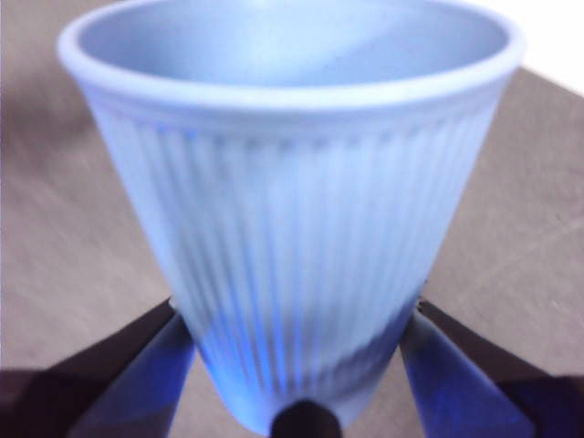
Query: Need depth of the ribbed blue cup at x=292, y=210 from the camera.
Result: 60 mm
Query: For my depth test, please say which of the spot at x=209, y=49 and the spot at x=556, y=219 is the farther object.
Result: The spot at x=556, y=219
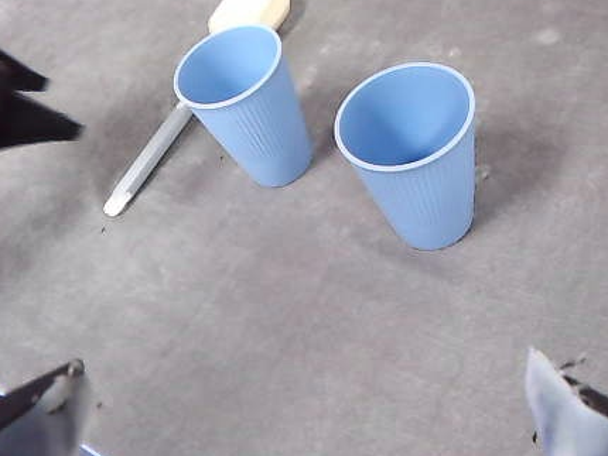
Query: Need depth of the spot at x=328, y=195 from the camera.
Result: 496 mm
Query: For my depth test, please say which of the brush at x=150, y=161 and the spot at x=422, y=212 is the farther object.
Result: The brush at x=150, y=161
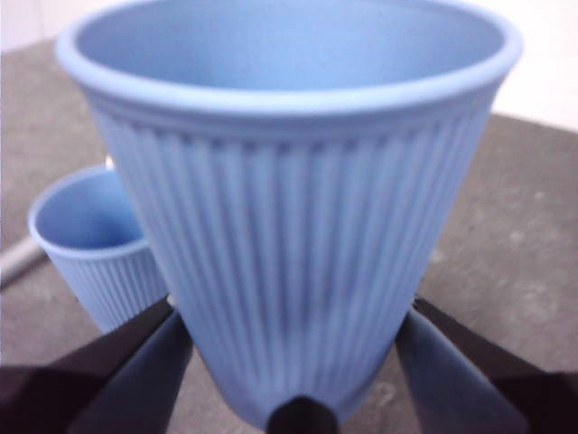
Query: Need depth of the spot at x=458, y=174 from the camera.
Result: 64 mm
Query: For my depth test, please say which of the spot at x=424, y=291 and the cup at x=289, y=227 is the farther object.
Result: The spot at x=424, y=291
